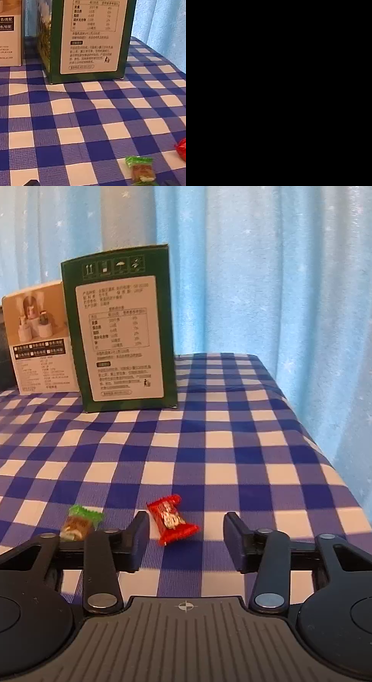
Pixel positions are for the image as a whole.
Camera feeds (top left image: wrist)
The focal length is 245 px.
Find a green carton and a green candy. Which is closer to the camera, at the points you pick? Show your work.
Green carton: pixel (88, 12), depth ≈ 31.7 cm
Green candy: pixel (141, 171), depth ≈ 23.6 cm
Depths: 23.6 < 31.7
Answer: green candy
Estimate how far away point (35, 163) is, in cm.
23.9
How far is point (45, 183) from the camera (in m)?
0.22
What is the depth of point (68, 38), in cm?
33.1
